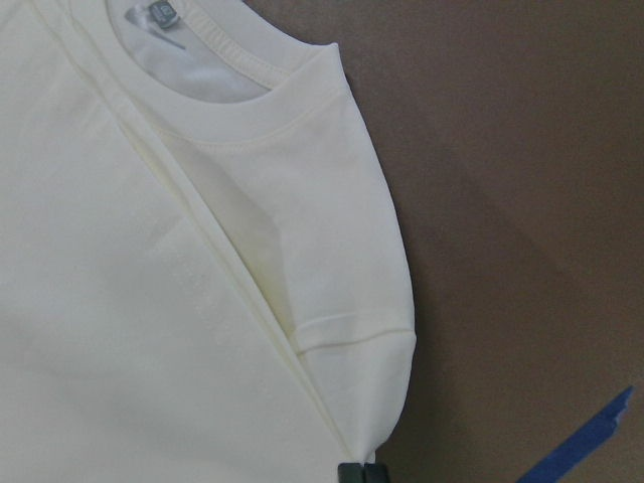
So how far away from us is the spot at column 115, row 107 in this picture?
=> 24.5 cm from the camera.
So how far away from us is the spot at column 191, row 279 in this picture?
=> 22.9 cm from the camera.
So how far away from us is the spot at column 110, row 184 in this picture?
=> 24.2 cm from the camera.
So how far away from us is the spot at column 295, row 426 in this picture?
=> 20.0 cm from the camera.
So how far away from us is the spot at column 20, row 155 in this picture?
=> 25.3 cm from the camera.
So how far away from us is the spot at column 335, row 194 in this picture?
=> 22.1 cm from the camera.
